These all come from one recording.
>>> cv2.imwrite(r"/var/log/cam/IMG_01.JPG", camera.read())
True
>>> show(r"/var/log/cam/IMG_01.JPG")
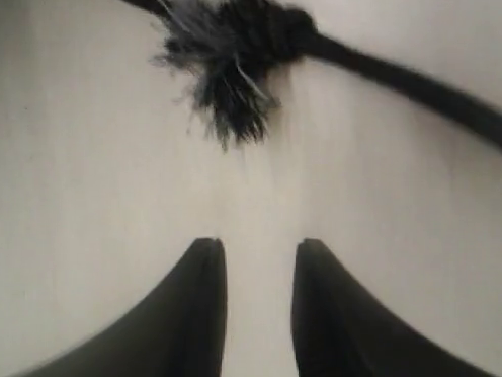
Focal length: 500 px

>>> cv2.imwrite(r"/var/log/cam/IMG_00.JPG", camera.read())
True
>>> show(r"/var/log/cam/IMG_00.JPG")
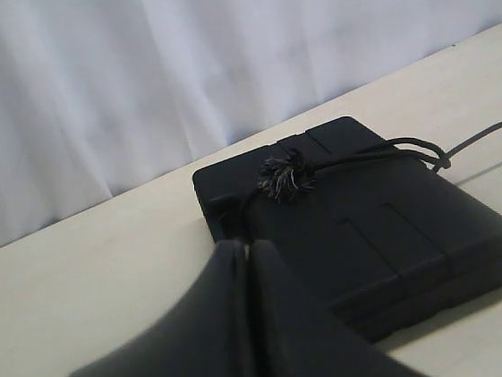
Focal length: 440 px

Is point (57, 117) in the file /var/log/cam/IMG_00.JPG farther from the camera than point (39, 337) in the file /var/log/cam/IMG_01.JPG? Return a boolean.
true

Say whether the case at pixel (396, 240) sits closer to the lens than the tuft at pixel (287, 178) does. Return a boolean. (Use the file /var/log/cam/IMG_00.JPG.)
true

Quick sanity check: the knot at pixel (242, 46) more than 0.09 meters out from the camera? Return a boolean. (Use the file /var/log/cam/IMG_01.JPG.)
true

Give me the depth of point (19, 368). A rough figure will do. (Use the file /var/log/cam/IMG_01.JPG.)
about 0.28 meters

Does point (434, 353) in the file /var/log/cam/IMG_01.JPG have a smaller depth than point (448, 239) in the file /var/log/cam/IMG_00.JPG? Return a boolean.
true

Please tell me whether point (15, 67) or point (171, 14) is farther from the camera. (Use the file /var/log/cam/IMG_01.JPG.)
point (15, 67)

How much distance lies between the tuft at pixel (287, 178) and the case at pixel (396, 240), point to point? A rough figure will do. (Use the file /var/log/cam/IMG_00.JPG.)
about 0.12 meters

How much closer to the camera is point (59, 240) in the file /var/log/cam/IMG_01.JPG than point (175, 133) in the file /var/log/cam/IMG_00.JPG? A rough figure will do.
0.44 meters

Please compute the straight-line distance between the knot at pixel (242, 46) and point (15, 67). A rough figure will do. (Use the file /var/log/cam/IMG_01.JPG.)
about 0.11 meters

